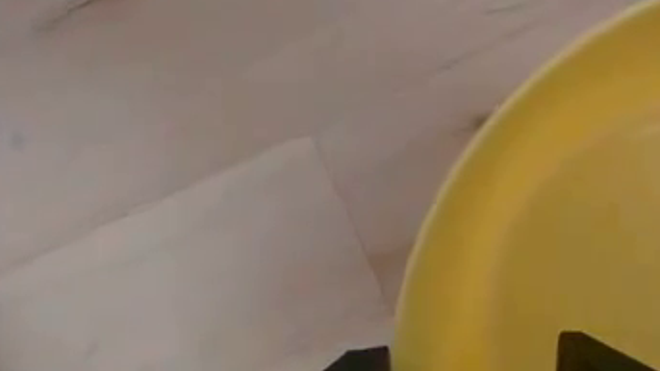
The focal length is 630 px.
Say whether the spot at <574, 106> sits closer to the lens than the spot at <324, 198> does.
Answer:
Yes
By how much does the camera's distance to the spot at <304, 2> exceed its distance to the spot at <653, 135>? Round it. Tell me briefly.
Answer:
3 cm, approximately.
Can you tell how far the spot at <139, 172> is from the camera? Round it. Tell me briefly.
Answer:
The camera is 15 cm from the spot at <139, 172>.
From where this photo was taken, how far away is the spot at <260, 37>? Round it. Tell me briefly.
Answer:
Depth: 14 cm.
Give me the depth of the spot at <247, 245>. Round it. Tell me briefly.
Answer:
Maybe 15 cm.
how far the spot at <260, 37> from the spot at <247, 245>
Round it. Tell me briefly.
Answer:
The distance is about 5 cm.
